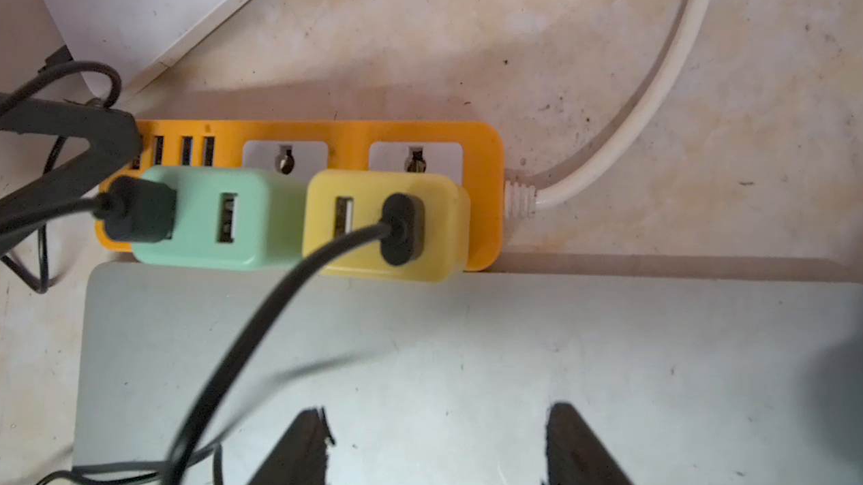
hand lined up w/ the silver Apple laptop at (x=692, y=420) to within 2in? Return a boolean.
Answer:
False
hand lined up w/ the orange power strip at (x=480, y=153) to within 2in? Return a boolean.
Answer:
True
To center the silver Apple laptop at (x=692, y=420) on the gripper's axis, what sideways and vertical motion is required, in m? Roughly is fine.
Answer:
0.09m right / 0.05m down.
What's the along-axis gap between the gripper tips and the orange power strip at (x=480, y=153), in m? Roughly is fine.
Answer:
0.09m.
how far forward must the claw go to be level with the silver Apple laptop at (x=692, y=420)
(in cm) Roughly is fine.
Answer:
4cm.
